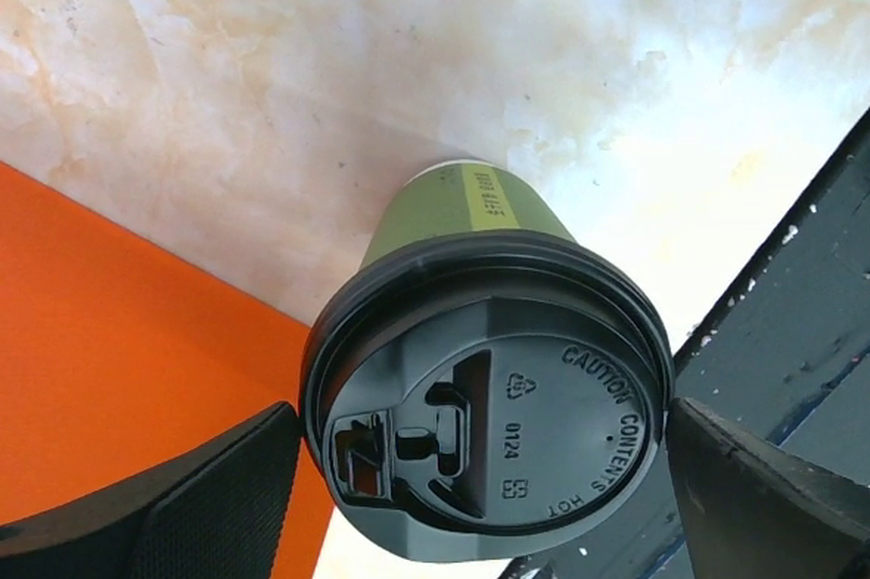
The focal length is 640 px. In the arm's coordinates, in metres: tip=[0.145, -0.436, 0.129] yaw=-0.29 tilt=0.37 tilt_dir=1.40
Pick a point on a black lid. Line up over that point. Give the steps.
Black lid: pixel (487, 361)
Spot straight below the gripper: (482, 415)
Offset right in the picture ≈ 0.001 m
Offset up in the picture ≈ 0.027 m
Picture right, in the arm's axes = (cos(yaw), sin(yaw)) = (cos(-0.29), sin(-0.29)) = (0.958, -0.286)
Picture up, in the arm's axes = (-sin(yaw), cos(yaw)) = (0.286, 0.958)
Move = offset right × picture right + offset up × picture up = 0.001 × (0.958, -0.286) + 0.027 × (0.286, 0.958) = (0.009, 0.026) m
New position = tip + move = (0.145, -0.436) + (0.009, 0.026) = (0.154, -0.410) m
Distance to move = √(0.009² + 0.026²) = 0.028 m
Lined up to begin with (within 0.02 m)? 0.028 ≥ 0.02, so no
